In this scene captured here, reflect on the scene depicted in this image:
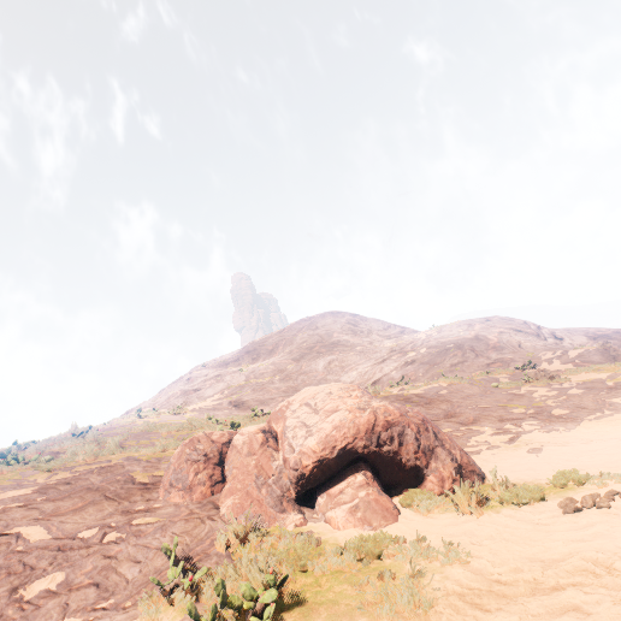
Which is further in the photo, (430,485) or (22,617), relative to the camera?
(430,485)

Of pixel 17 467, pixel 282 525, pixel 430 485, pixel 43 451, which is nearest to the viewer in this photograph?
pixel 282 525

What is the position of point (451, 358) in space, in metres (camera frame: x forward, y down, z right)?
(24.18, 3.08, 8.91)

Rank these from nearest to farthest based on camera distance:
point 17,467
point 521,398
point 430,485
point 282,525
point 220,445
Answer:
1. point 282,525
2. point 430,485
3. point 220,445
4. point 17,467
5. point 521,398

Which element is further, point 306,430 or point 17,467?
point 17,467

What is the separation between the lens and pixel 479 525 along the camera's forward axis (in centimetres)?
487

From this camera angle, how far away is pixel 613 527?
3878 millimetres

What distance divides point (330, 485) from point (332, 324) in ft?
126

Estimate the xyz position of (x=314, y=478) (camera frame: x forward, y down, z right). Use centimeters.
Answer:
(625, 274, 7)

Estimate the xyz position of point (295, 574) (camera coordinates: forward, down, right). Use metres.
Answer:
(4.47, 3.07, -0.17)

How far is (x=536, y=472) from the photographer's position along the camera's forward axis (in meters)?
6.49

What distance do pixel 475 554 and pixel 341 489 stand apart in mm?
2380

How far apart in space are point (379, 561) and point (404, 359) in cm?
2325

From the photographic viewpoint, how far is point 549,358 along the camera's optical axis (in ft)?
68.8

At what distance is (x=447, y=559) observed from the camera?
4064mm

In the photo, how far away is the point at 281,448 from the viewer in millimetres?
7376

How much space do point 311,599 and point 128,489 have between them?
4.88 meters

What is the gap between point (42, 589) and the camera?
474 cm

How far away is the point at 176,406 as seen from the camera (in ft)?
70.2

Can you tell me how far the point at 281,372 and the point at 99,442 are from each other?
64.5 feet

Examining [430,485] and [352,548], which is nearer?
[352,548]

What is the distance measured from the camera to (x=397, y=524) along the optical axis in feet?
17.7

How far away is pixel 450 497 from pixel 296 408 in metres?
3.36
